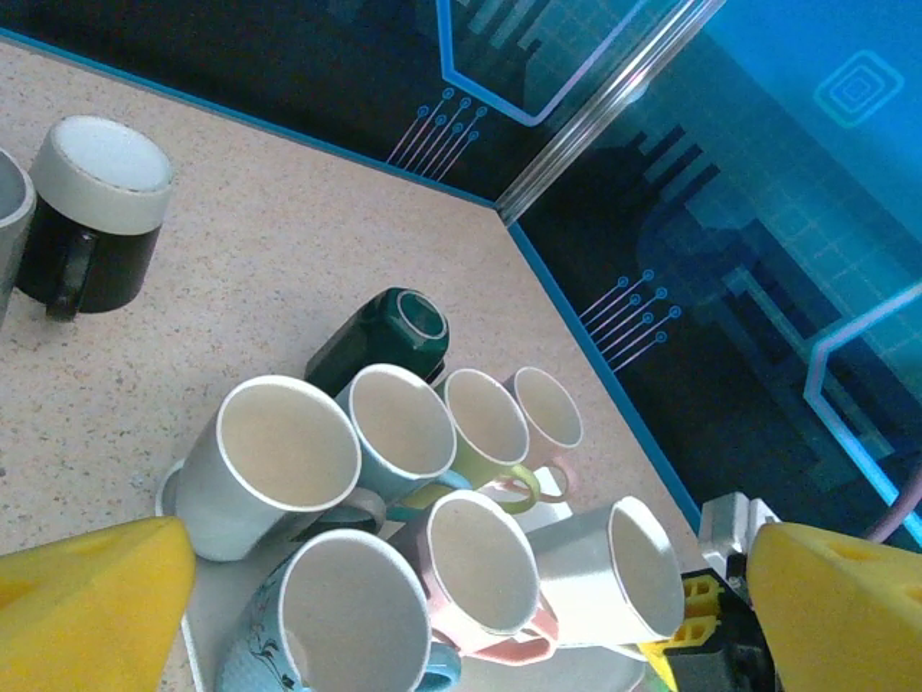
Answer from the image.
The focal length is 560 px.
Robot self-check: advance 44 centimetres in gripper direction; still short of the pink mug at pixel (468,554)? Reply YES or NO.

NO

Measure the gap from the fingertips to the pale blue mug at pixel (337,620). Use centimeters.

25.1

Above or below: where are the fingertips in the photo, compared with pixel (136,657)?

above

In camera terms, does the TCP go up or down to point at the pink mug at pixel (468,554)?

down

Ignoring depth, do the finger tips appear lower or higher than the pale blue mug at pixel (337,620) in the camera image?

higher

